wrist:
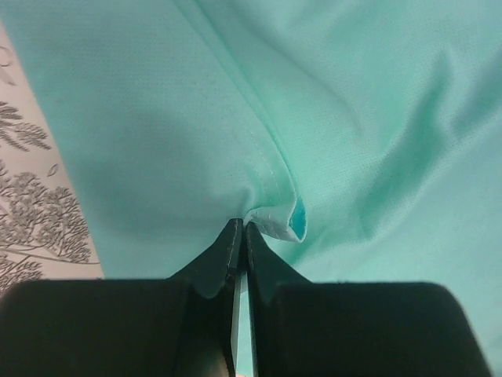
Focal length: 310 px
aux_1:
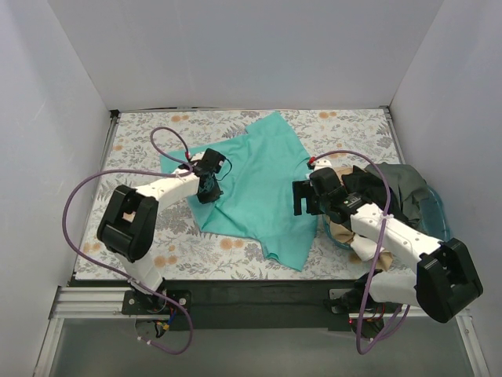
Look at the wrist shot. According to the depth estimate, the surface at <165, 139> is 14.6 cm from the camera.
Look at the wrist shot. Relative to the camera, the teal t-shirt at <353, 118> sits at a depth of 14.9 cm.
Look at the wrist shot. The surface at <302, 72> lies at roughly 13.9 cm from the camera.
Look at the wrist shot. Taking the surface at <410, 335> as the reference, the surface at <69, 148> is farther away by 11.5 cm.
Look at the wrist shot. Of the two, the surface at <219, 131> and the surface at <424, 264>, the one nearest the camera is the surface at <219, 131>.
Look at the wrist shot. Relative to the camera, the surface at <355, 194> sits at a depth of 16.4 cm.
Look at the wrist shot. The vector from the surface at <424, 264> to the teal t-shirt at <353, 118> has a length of 10.8 cm.
